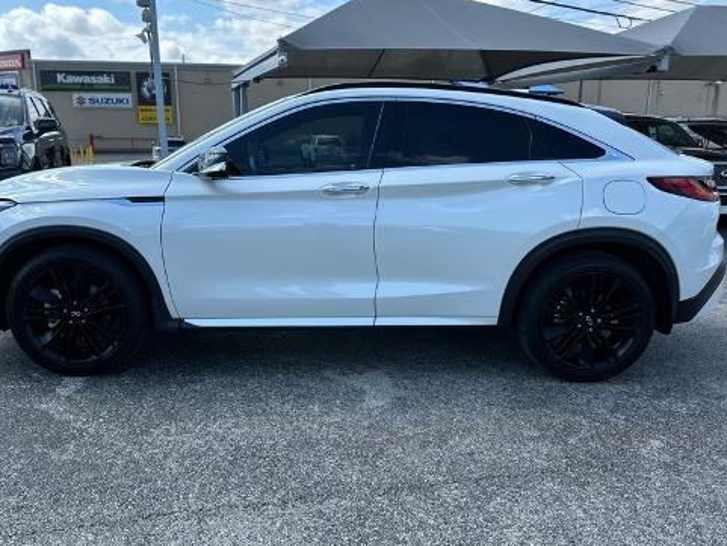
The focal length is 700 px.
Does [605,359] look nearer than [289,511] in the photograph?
No

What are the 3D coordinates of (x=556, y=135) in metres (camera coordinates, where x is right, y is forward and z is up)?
(1.14, 4.22, 0.81)

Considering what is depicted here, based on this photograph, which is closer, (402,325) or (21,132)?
(402,325)

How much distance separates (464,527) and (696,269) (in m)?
2.41

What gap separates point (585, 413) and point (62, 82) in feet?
121

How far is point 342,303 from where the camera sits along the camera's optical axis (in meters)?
4.15

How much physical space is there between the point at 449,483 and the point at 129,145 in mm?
36111

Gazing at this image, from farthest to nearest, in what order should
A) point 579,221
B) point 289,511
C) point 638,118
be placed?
point 638,118
point 579,221
point 289,511

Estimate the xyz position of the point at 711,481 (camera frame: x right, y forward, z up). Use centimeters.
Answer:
(158, 321, -95)

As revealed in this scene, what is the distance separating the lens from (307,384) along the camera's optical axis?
4.27 metres

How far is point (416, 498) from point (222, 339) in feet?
8.23

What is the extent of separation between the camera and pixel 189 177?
4.04 metres

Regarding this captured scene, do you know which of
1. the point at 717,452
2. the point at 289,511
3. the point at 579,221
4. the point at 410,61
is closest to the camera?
the point at 289,511

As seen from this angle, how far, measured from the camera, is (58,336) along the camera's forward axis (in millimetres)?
4189

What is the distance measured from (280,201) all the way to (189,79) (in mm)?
34914

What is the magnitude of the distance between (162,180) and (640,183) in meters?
2.78

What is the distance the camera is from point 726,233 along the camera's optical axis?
36.4 ft

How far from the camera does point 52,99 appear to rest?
35057mm

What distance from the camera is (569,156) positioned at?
4.20 metres

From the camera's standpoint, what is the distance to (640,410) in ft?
13.1

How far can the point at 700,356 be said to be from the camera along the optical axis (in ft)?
16.4

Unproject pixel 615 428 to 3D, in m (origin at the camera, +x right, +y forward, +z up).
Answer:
(1.35, 3.75, -0.83)

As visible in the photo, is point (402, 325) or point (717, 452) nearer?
point (717, 452)
